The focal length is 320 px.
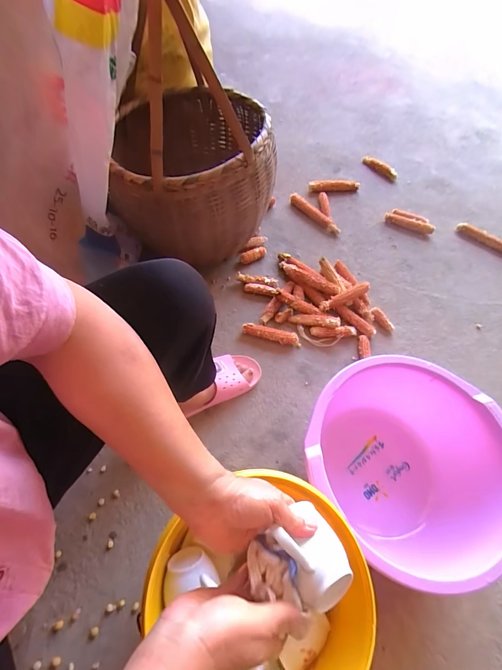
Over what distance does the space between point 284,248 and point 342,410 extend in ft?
1.731

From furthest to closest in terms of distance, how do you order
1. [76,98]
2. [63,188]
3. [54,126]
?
[63,188] > [54,126] > [76,98]

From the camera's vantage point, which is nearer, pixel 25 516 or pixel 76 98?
pixel 25 516

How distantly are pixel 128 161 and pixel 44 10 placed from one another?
16.80 inches

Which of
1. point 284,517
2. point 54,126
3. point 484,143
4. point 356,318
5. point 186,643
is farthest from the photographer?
point 484,143

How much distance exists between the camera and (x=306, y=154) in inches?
48.96

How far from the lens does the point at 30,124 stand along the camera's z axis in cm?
53.4

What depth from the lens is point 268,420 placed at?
28.77 inches

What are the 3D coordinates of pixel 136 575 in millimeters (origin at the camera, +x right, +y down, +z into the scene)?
(-202, 425, 577)

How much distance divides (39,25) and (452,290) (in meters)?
1.056

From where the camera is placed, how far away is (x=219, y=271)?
0.909 meters

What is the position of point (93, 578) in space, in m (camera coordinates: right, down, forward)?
(-0.276, 0.426, 0.570)

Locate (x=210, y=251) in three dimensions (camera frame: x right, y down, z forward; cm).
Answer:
(-9.7, -19.8, 76.9)

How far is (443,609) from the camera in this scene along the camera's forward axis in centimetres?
59.4

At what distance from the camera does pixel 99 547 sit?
0.592 m

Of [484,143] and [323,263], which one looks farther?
[484,143]

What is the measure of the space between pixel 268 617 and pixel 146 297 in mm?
310

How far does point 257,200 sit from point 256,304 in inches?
10.62

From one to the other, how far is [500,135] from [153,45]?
5.013 ft

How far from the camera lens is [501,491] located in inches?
23.77

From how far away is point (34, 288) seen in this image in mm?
228

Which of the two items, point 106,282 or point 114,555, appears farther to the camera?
point 114,555

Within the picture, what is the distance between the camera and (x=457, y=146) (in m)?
1.377
